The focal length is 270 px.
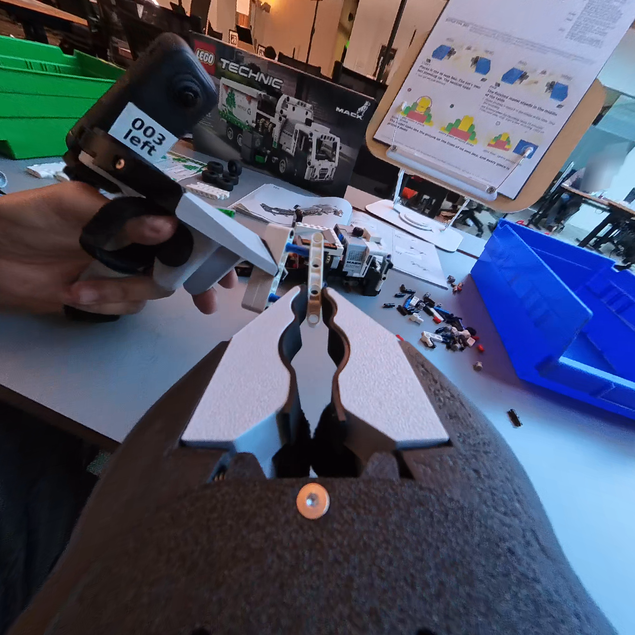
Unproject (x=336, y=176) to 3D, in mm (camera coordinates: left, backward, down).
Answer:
(-42, -593, -315)

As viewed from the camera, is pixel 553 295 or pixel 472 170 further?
pixel 472 170

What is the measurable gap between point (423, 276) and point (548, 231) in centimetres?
535.0

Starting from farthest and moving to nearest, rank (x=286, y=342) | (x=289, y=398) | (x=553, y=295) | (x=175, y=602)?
(x=553, y=295)
(x=286, y=342)
(x=289, y=398)
(x=175, y=602)

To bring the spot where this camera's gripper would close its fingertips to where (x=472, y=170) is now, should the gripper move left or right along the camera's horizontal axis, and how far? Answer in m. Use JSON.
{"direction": "right", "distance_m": 0.282}

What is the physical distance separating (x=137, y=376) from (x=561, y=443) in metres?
0.38

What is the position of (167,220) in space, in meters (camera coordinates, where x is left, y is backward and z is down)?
(0.085, -0.151, -0.055)

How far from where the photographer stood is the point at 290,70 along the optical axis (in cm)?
49.2

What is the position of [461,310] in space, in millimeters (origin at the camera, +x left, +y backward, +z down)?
(-215, -398, -11)

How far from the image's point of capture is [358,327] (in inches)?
4.00

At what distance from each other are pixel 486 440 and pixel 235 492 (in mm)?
58

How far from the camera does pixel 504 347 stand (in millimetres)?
355

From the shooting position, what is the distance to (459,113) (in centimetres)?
48.6

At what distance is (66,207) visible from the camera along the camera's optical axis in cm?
15.6

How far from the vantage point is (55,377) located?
0.18 m

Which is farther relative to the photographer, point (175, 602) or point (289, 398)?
point (289, 398)

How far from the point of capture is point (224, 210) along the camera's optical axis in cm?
40.9

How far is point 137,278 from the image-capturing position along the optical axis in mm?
184

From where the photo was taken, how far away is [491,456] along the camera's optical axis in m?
0.06

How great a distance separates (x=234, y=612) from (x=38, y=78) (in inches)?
22.43

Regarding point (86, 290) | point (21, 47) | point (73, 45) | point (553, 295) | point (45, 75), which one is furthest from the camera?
point (73, 45)

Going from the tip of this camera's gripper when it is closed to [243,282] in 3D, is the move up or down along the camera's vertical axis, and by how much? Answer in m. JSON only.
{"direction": "up", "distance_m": 0.025}

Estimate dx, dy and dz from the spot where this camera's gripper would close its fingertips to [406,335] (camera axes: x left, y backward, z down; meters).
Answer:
(-0.107, -0.165, 0.036)

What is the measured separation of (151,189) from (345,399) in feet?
0.51

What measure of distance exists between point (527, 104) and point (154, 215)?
0.63 meters

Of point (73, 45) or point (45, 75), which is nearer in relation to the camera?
point (45, 75)

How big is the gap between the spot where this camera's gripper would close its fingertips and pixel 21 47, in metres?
0.72
